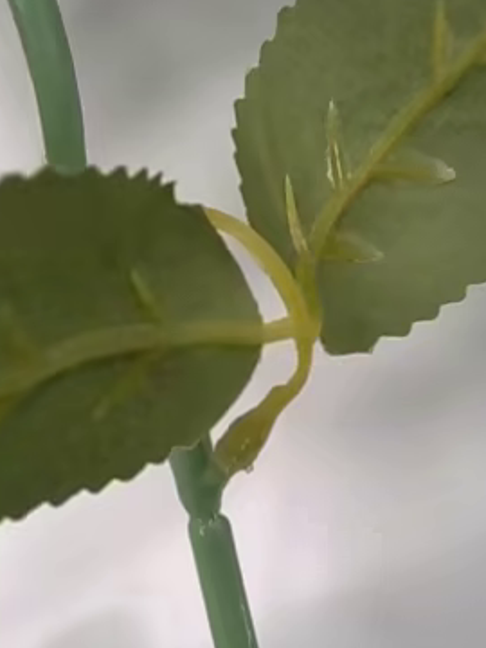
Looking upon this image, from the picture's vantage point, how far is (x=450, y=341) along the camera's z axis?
13.5cm

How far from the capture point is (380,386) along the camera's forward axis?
0.451 ft

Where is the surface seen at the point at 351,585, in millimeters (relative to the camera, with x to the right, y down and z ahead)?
(23, 56, 146)

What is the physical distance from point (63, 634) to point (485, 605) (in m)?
0.092

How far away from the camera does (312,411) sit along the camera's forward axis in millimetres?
139

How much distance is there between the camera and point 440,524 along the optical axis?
0.142 m

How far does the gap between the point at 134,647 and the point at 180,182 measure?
0.101m

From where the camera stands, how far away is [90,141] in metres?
0.132

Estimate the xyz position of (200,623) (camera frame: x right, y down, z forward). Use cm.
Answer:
(-0.9, 6.6, 15.1)

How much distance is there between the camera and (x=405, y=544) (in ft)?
0.471

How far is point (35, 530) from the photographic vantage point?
14.9cm

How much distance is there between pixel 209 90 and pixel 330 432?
6.9cm

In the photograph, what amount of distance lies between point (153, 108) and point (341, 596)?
0.346 feet

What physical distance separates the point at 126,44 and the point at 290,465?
85 mm

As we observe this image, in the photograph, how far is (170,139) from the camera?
0.131 m

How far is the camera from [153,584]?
150mm

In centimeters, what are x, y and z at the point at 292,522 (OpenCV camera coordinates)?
(1.0, 4.1, 14.5)

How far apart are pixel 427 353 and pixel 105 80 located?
78mm
